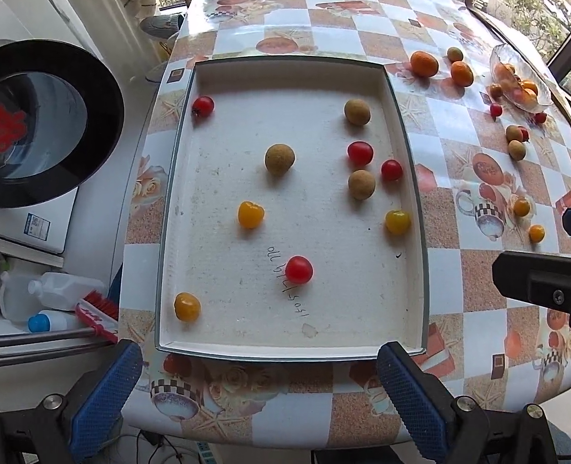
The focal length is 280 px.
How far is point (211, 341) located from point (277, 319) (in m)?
0.06

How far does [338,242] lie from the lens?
23.9 cm

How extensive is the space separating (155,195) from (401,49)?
1.244 feet

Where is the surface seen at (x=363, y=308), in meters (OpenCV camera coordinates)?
(0.066, 0.062, 0.224)

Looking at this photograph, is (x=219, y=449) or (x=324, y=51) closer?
(x=324, y=51)

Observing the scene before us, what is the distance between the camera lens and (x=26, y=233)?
57.4 cm

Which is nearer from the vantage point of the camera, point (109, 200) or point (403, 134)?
point (403, 134)

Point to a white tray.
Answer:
[411,204]

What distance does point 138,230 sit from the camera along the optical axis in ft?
0.81

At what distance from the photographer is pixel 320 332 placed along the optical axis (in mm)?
218

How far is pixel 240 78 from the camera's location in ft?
0.94

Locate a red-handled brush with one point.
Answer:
(90, 314)

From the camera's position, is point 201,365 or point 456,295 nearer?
point 201,365

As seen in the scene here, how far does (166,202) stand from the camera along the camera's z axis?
0.21m

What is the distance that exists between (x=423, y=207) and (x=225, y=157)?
0.20 metres

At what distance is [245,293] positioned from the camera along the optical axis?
0.23 meters

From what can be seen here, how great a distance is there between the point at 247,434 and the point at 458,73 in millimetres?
479

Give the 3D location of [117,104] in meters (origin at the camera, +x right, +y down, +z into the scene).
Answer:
(-0.344, -0.281, 0.477)

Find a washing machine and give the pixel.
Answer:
(22, 131)

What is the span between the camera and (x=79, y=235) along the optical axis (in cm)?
80.5
